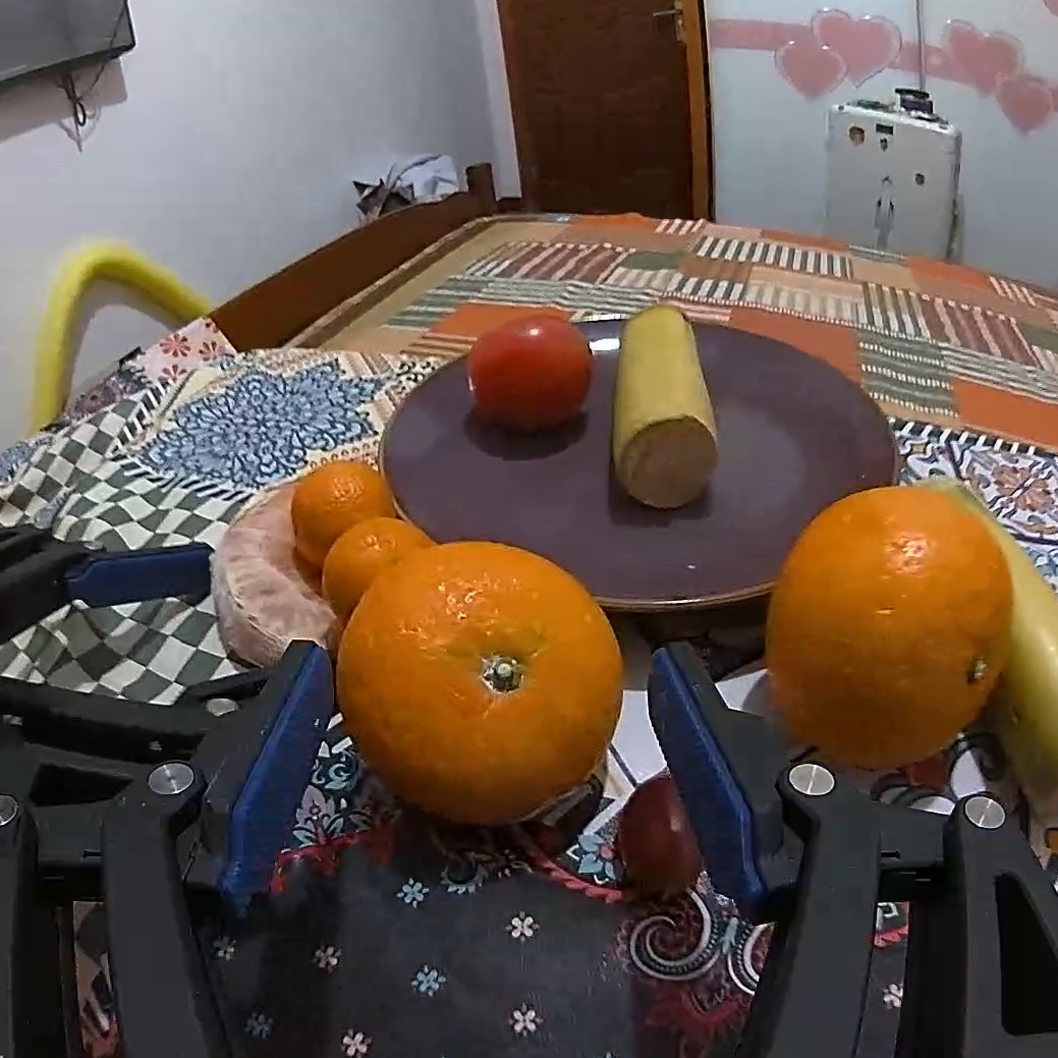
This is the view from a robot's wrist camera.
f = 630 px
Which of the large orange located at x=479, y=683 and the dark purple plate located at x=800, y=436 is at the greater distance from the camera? The dark purple plate
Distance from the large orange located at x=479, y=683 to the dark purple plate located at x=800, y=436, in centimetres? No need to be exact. Roughly 18 centimetres
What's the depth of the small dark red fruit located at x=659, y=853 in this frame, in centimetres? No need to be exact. Roughly 11 centimetres
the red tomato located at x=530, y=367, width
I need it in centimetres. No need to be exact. Roughly 5 centimetres
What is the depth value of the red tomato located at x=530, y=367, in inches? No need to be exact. Roughly 9 inches
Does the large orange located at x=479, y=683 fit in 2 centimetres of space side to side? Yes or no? No
